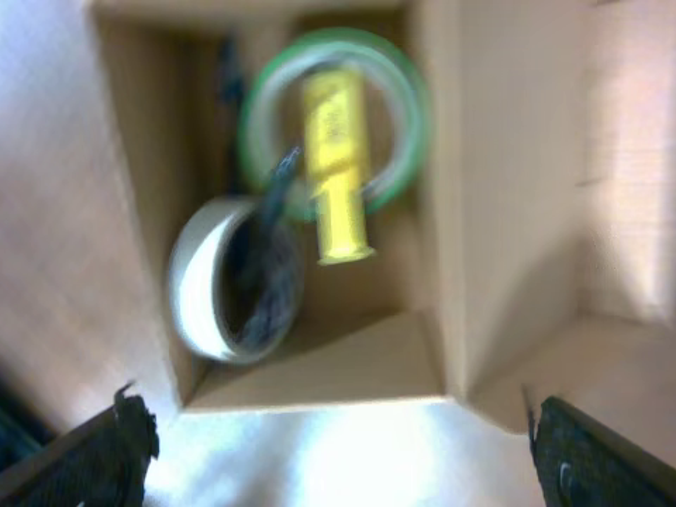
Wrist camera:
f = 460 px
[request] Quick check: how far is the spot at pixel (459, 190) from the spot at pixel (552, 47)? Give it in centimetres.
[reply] 9.0 centimetres
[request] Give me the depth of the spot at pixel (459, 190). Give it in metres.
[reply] 0.191 metres
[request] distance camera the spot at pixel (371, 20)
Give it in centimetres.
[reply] 25.6 centimetres
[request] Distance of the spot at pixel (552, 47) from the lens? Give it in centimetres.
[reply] 21.3 centimetres
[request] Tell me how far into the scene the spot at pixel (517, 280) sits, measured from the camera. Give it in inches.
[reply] 9.0 inches
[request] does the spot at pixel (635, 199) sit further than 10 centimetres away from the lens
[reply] yes
